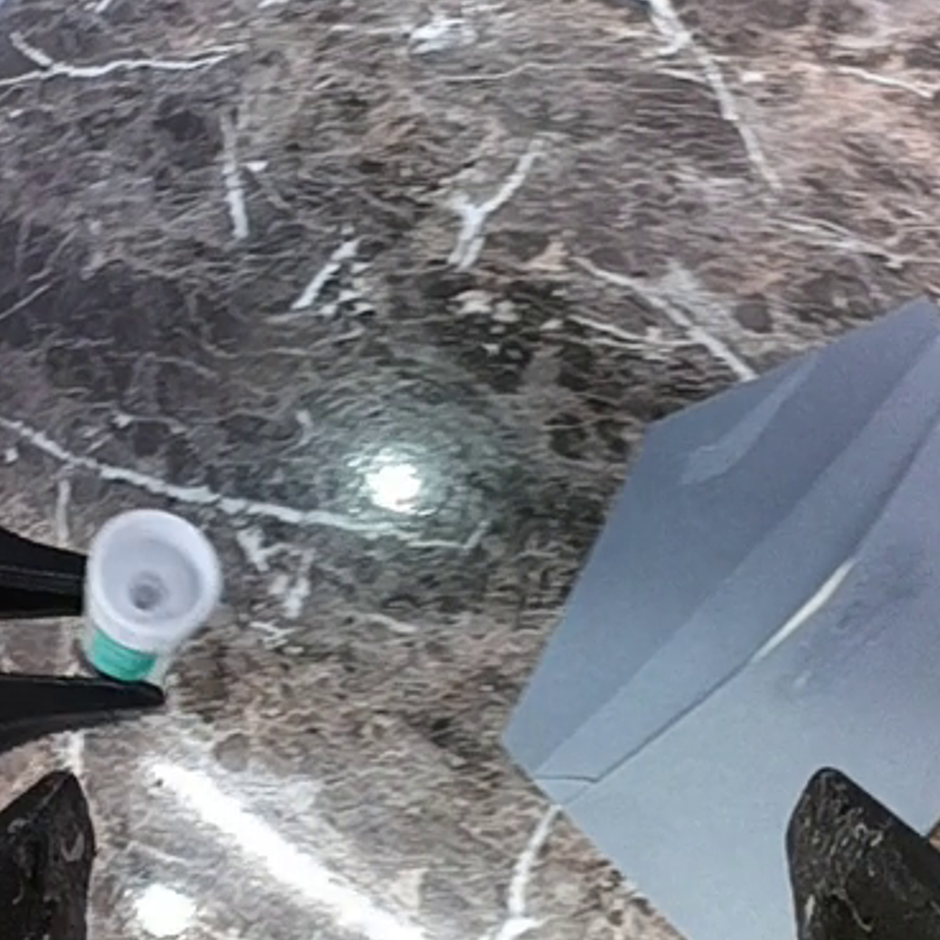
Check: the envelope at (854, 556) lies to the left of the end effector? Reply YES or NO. NO.
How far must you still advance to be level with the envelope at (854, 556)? 15.5 cm.
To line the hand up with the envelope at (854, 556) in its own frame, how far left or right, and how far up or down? Right 13.9 cm, down 7.9 cm.
